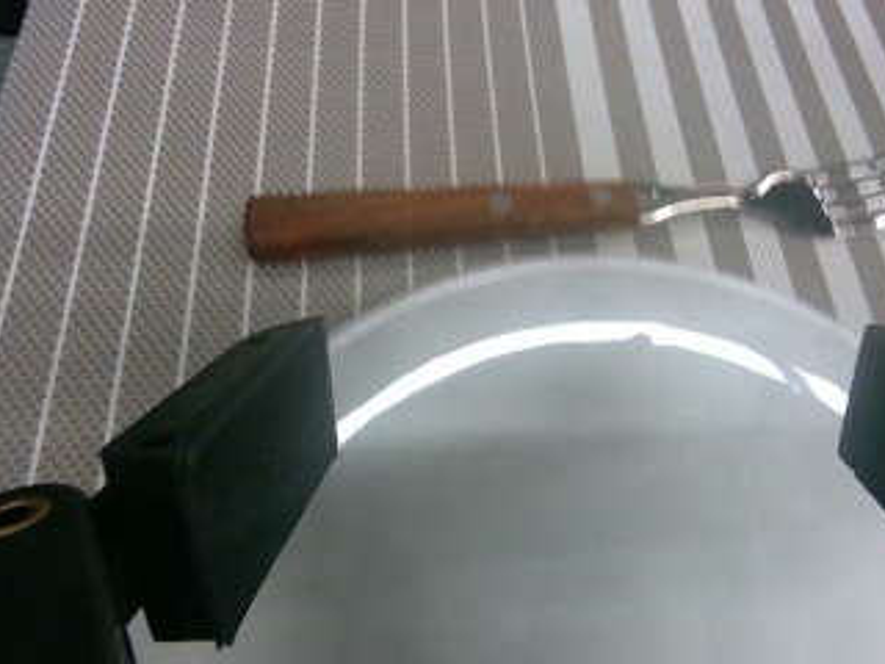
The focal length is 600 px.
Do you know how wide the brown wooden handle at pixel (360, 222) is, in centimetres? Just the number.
1.3
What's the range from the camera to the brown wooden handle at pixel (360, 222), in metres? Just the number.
0.144
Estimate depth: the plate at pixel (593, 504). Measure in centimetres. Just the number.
13.3
